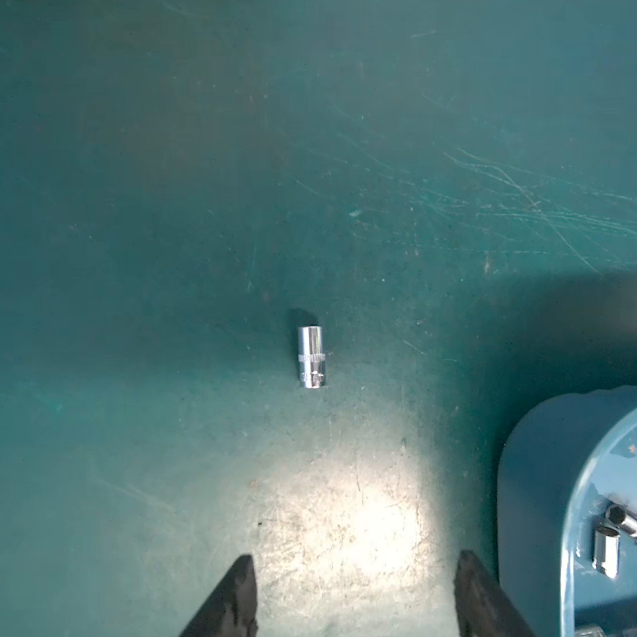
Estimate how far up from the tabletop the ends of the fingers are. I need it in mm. The drop is 85 mm.
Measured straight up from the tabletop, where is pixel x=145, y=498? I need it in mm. It's 0 mm up.
